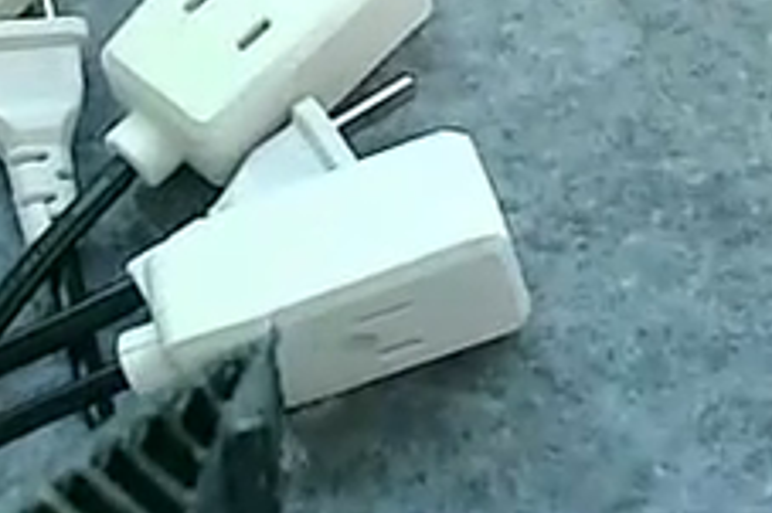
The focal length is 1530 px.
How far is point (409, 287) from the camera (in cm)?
21.3
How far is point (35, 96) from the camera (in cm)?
26.8
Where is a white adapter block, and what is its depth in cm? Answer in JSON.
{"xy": [372, 270], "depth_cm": 21.2}
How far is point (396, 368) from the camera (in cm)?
23.0
